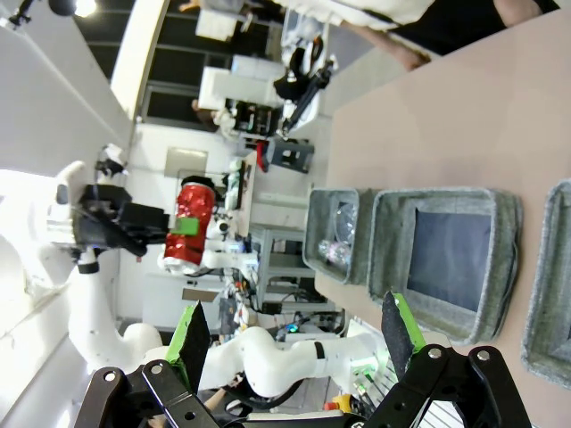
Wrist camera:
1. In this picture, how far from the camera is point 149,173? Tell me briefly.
It's roughly 538.4 cm from the lens.
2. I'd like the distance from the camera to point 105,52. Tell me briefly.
Around 468.4 cm.
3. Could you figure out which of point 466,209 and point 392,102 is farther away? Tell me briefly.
Point 392,102 lies farther out.
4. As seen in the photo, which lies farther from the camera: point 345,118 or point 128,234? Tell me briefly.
Probably point 345,118.
